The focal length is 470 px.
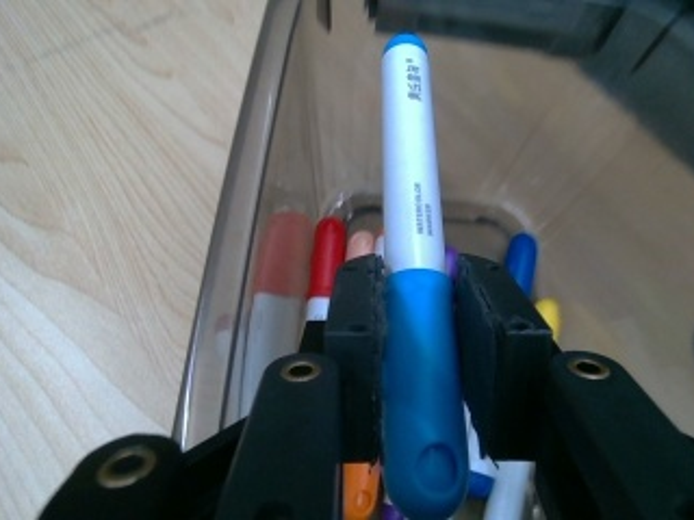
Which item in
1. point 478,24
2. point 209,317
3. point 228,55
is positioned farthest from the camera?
point 228,55

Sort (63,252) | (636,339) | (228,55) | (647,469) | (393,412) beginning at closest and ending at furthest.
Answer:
(647,469)
(393,412)
(636,339)
(63,252)
(228,55)

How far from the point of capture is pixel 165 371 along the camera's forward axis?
0.759 feet

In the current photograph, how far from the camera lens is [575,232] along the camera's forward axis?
24.4cm

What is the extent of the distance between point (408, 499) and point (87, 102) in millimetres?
303

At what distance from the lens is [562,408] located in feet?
0.207

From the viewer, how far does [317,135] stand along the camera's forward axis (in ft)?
0.721

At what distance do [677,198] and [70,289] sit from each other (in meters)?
0.277

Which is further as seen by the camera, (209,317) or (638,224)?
(638,224)

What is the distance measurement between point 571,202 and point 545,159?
2.7 cm

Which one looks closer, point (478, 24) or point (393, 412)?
point (393, 412)

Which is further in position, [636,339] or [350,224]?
[350,224]

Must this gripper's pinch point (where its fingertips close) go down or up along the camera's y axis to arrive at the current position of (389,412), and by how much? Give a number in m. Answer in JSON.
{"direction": "down", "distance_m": 0.021}

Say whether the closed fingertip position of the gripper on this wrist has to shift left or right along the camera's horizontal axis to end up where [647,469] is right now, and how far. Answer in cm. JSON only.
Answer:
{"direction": "right", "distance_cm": 1.6}

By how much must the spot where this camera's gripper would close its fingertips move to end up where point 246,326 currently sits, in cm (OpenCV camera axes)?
(-4.0, 0.9, 0.3)

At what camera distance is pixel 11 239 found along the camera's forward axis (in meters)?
0.254

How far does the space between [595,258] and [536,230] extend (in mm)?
43

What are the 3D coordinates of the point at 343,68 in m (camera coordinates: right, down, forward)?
(-0.001, -0.082, 0.201)

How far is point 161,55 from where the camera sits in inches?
12.25

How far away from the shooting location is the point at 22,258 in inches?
9.85

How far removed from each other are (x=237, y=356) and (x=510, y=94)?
0.175 meters

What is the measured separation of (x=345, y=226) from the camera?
10.38 inches

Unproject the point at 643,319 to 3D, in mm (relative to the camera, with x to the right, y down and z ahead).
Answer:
(132, 27, 200)

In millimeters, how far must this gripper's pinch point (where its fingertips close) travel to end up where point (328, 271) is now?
127

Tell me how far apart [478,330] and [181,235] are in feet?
0.700

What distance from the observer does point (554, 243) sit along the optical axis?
0.860 ft

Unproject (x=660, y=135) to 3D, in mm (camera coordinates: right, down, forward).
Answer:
(125, -50, 178)
